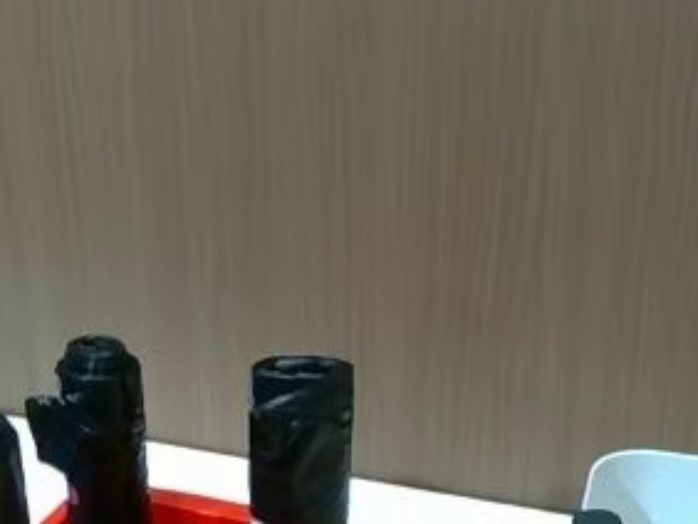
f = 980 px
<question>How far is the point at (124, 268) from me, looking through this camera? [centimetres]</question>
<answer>66.2 cm</answer>
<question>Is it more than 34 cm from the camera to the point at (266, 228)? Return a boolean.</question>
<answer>True</answer>
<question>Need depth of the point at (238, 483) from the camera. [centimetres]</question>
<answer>65.4 cm</answer>
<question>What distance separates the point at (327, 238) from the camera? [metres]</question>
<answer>0.611 m</answer>
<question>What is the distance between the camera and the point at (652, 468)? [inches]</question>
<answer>17.9 in</answer>
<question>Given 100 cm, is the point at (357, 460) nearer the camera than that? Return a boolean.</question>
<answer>True</answer>
